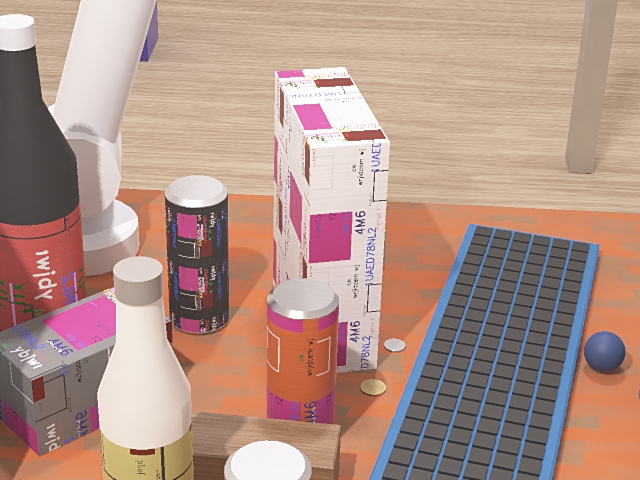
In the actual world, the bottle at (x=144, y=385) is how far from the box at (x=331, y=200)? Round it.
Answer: Close to 26 cm.
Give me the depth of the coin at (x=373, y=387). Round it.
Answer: 108 cm from the camera.
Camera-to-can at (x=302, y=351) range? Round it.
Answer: It's about 95 cm away.
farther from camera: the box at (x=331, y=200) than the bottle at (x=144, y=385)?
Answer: Yes
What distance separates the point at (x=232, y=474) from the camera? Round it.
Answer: I'd estimate 78 cm.
